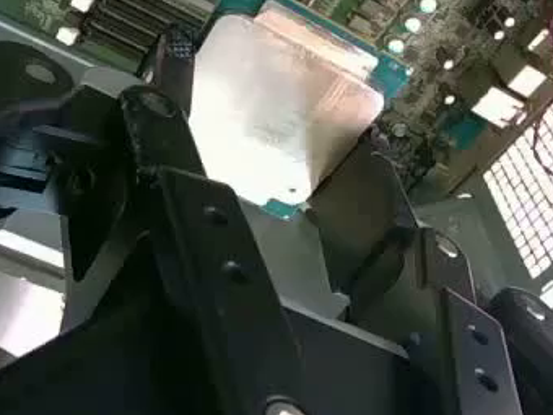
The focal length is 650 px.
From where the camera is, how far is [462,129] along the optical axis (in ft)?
1.203

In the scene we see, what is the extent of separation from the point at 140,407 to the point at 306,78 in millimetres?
92

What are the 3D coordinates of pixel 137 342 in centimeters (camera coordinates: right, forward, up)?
(-1.6, 7.3, -1.5)

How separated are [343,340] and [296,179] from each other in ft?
0.225

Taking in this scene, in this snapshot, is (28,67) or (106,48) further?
(106,48)

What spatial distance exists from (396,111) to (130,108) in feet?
0.917

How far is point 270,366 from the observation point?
0.227 ft

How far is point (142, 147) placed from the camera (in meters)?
0.096

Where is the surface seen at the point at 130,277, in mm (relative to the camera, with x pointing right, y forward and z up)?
(-20, 86, -9)

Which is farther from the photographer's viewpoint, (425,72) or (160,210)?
(425,72)

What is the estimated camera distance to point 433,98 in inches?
14.21

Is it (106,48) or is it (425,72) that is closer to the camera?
(106,48)

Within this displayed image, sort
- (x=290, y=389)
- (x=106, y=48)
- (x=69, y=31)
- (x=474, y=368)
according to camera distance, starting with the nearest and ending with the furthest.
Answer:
1. (x=290, y=389)
2. (x=474, y=368)
3. (x=69, y=31)
4. (x=106, y=48)

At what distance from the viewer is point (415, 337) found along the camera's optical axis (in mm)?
98

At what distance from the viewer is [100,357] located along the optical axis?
0.069m

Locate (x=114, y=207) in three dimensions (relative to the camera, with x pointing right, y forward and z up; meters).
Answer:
(-0.025, 0.098, 0.000)

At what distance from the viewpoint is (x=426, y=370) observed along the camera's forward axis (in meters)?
0.091

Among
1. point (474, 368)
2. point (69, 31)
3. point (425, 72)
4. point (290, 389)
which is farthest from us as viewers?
point (425, 72)

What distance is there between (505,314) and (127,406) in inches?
3.00

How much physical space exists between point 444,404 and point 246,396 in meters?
0.030

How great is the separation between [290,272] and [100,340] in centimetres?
24.0

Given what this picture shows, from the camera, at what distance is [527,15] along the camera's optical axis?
0.327m

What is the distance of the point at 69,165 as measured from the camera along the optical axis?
10.2cm
